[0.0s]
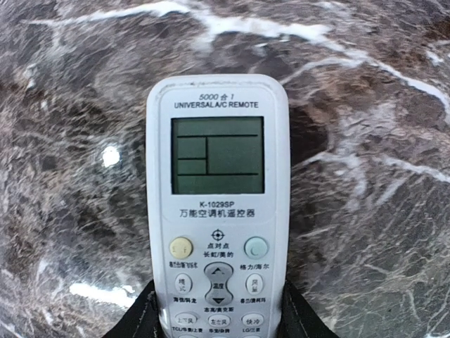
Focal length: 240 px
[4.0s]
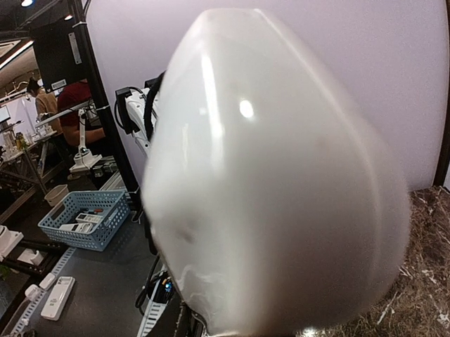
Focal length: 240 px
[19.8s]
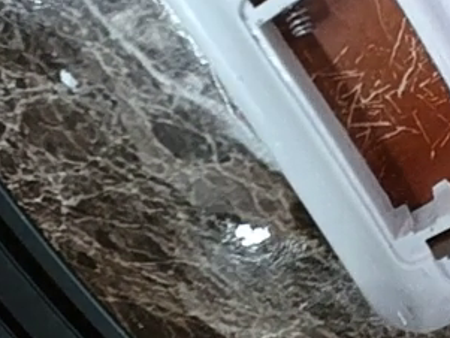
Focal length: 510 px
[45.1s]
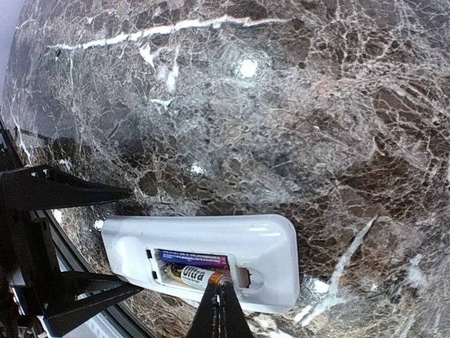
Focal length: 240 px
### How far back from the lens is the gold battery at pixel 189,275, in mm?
Approx. 112 millimeters

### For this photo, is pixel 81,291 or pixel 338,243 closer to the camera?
Pixel 338,243

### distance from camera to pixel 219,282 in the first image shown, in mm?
Approx. 77 millimeters

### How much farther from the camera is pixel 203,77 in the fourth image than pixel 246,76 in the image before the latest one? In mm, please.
31 millimeters

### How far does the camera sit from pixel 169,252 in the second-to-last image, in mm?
Approx. 131 millimeters

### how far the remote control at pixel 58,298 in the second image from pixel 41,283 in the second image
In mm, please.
Approx. 117 millimeters

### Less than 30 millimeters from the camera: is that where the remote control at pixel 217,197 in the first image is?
No

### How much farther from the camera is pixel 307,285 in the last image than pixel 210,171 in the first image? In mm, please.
28 millimeters

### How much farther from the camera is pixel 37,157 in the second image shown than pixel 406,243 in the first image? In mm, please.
2757 millimeters

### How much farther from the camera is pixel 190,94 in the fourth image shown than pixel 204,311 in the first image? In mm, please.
45 millimeters

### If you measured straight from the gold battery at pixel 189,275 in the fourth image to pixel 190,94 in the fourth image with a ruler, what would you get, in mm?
Approx. 94 millimeters

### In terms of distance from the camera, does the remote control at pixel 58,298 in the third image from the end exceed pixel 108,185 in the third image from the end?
No

